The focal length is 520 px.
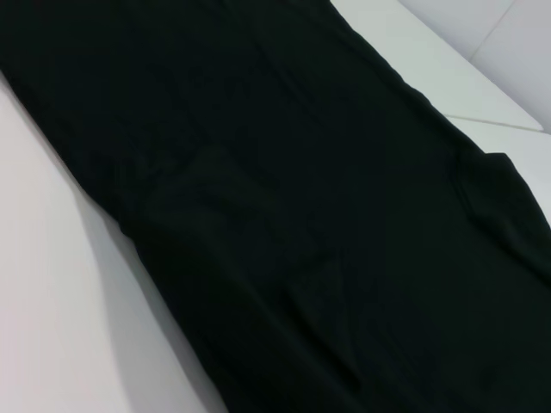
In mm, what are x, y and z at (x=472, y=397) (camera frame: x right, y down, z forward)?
(118, 110, 309)

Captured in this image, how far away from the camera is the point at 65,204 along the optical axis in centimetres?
26.6

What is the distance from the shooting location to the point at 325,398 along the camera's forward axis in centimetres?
24.5

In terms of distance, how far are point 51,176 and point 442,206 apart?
0.340 metres

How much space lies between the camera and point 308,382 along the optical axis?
24.6cm

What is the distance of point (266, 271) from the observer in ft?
0.986

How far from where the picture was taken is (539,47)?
0.935 metres

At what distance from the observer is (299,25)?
0.669 meters

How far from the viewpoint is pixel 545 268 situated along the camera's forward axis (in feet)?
1.552

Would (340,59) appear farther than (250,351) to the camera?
Yes

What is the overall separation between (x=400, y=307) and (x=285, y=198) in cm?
10.6

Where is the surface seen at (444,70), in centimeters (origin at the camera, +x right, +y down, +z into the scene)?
(28.6, -22.7, 86.4)

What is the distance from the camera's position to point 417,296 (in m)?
0.358

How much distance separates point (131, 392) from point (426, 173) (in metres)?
0.385

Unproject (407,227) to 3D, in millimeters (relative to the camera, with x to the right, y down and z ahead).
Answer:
(110, 14, 420)

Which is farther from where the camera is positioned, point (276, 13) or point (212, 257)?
point (276, 13)

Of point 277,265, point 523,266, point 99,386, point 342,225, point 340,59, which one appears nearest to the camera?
point 99,386

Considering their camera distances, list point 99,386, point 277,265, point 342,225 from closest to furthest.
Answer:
point 99,386, point 277,265, point 342,225

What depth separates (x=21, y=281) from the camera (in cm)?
22.3

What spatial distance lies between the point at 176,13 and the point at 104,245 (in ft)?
1.072

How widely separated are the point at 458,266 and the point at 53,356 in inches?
12.37

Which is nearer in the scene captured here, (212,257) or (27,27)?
(212,257)

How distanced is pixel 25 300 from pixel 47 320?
0.043ft
